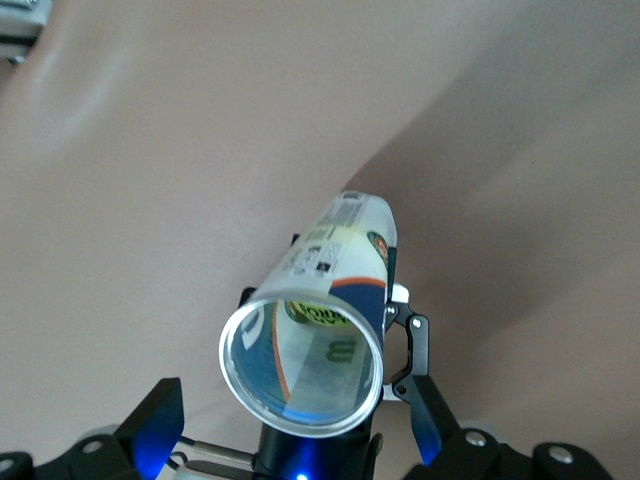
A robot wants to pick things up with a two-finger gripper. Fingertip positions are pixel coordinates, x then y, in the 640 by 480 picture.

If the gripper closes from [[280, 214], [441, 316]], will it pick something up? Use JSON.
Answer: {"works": false, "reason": "slips"}

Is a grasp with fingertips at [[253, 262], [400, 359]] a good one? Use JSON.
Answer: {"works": true}

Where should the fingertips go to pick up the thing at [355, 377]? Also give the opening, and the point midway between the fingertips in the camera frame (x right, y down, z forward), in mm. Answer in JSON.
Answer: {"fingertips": [[263, 252], [387, 350]], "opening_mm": 90, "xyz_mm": [3, 34, 217]}

